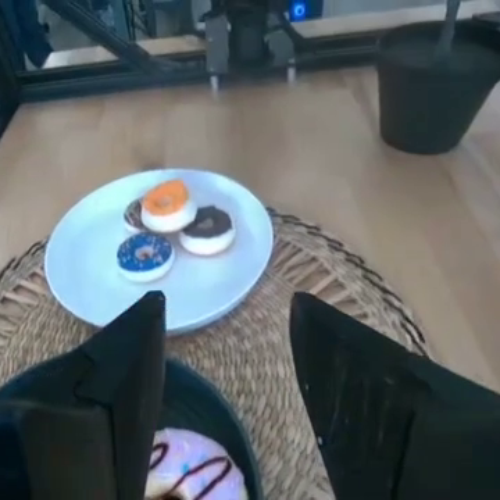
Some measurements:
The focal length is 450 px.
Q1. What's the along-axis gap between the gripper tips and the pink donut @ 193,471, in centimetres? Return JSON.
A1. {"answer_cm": 8.6}

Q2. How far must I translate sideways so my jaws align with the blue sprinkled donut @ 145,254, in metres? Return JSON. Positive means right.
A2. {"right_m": -0.043}

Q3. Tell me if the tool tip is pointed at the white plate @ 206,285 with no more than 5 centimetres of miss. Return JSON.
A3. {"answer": false}

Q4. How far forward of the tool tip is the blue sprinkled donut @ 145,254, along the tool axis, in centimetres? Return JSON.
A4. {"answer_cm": 25.8}

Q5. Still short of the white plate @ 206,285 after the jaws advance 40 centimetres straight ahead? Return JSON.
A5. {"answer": false}

